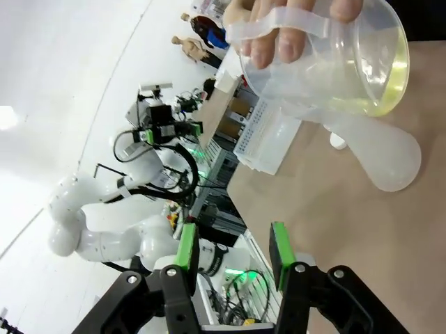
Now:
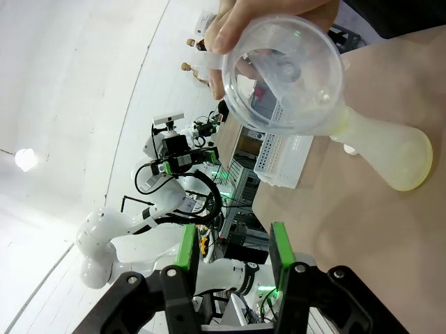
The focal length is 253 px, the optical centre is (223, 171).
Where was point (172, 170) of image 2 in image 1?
[154, 139]
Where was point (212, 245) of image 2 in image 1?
[181, 222]
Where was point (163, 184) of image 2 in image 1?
[141, 153]
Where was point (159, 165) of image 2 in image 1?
[141, 133]
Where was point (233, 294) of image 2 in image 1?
[198, 274]
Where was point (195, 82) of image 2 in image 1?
[183, 57]
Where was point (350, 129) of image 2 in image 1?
[346, 122]
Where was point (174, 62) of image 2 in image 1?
[165, 35]
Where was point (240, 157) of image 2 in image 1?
[218, 138]
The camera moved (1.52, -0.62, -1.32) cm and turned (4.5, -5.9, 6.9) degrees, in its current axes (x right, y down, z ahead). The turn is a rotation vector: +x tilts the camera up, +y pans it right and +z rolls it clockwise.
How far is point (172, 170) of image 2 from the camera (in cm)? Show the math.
In image 1: (154, 139)
Lens distortion: small
Without the rotation = (154, 139) rotated by (-4.5, 5.9, -6.9) degrees = (180, 166)
Disparity in x = 180 - 172 = 8 px, too small to triangulate
Estimated depth ≈ 54.2 cm
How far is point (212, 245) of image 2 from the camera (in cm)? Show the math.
In image 1: (181, 222)
Lens distortion: small
Without the rotation = (181, 222) rotated by (-4.5, 5.9, -6.9) degrees = (214, 246)
Disparity in x = 214 - 212 = 2 px, too small to triangulate
Estimated depth ≈ 193.8 cm
